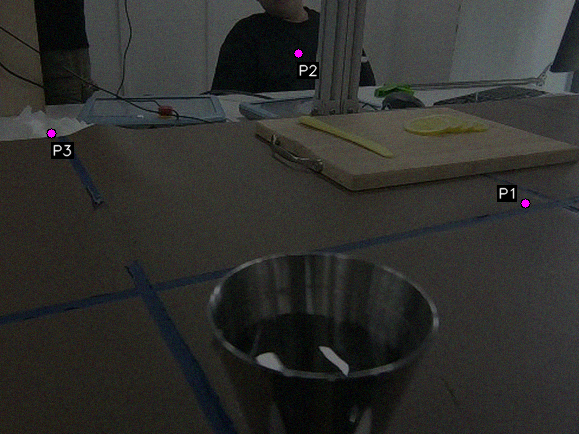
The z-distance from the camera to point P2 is 1790 mm.
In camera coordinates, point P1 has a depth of 538 mm.
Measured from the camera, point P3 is 862 mm away.
